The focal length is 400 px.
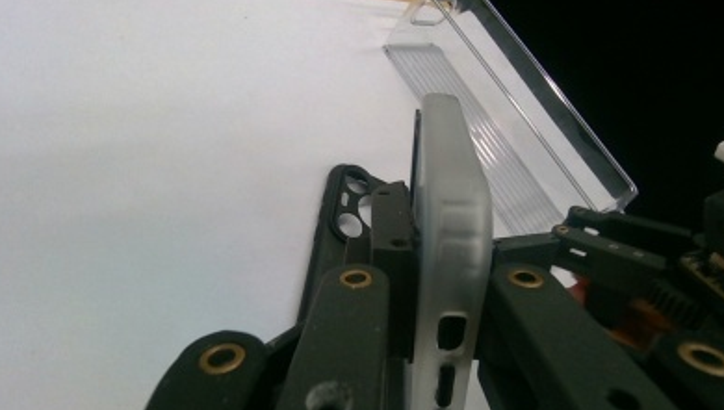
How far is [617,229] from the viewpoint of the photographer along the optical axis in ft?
0.67

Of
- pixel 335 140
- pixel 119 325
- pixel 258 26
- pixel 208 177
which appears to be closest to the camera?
pixel 119 325

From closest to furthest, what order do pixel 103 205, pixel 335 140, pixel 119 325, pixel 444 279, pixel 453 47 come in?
1. pixel 444 279
2. pixel 119 325
3. pixel 103 205
4. pixel 335 140
5. pixel 453 47

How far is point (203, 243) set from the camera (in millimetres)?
216

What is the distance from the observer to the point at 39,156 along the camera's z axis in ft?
0.65

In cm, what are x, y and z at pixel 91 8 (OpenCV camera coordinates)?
(-17.0, -12.4, 25.9)

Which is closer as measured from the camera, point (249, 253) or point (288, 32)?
point (249, 253)

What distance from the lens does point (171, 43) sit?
276 mm

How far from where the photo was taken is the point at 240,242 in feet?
0.74

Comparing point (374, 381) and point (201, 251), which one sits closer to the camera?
point (374, 381)

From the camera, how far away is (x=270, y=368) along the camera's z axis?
62mm

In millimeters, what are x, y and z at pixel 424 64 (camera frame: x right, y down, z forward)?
(63, -142, 407)

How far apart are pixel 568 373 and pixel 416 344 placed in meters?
0.04

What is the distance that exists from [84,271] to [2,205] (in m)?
0.04

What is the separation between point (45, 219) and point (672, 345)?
0.755 ft

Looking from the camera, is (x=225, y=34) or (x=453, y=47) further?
(x=453, y=47)

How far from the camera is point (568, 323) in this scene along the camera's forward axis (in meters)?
0.06

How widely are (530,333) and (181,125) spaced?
0.787ft

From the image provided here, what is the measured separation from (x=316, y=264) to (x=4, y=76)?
187mm

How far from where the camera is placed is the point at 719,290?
0.510 feet

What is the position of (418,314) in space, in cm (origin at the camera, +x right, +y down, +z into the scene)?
(1.1, 2.2, 8.0)

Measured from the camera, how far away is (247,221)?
23.5 cm

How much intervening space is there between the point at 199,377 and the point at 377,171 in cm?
26.1
